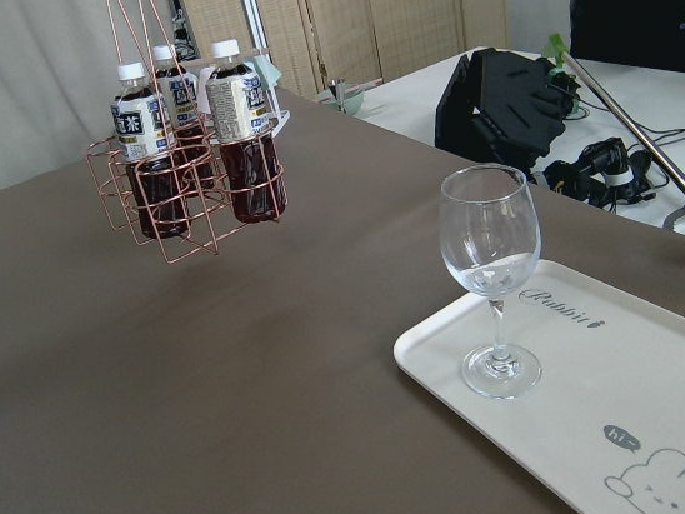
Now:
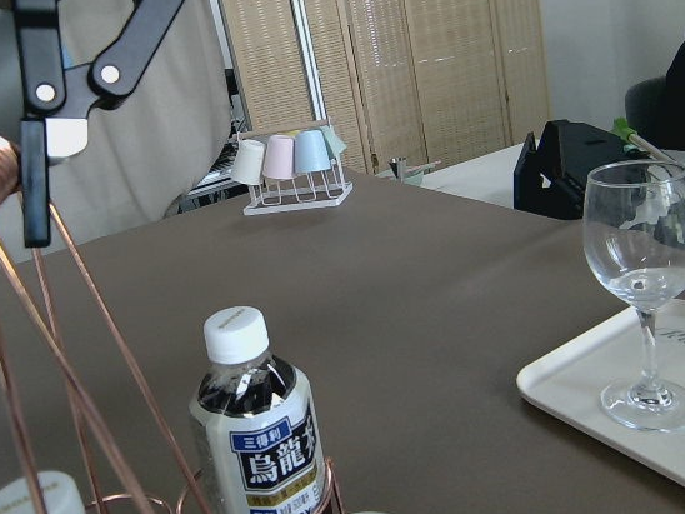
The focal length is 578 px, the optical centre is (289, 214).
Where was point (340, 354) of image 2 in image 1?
[251, 315]
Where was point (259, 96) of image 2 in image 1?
[200, 7]
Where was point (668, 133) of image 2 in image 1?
[604, 44]
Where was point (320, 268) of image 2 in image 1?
hidden
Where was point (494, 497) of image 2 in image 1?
[356, 462]
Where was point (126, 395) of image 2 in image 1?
[57, 360]
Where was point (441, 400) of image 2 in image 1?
[330, 365]
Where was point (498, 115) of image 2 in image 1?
[451, 13]
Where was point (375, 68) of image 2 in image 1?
out of view
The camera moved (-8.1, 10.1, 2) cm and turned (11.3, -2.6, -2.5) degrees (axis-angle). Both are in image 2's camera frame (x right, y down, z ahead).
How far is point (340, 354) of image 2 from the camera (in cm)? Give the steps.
Match in image 1: (251, 315)
Lens distortion: small
With the camera's turn undone = (251, 315) rotated by (-11.3, 2.6, 2.5) degrees = (269, 437)
Parallax in y = 437 - 354 = 83 px
Pixels from centre = 437 - 214 = 223 px
Depth = (focal length * move down - pixels from centre * move ahead) / parallax = (578 * 10.1 - 223 * 2) / 83 = (5837.8 - 446) / 83 = 5391.8 / 83 = 65.0 cm
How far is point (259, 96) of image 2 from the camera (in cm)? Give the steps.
Match in image 1: (200, 7)
Lens distortion: small
With the camera's turn undone = (200, 7) rotated by (-11.3, 2.6, 2.5) degrees = (237, 126)
Parallax in y = 126 - 96 = 30 px
Pixels from centre = 126 - 214 = -88 px
Depth = (focal length * move down - pixels from centre * move ahead) / parallax = (578 * 10.1 - (-88) * 2) / 30 = (5837.8 - (-176)) / 30 = 6013.8 / 30 = 200.5 cm
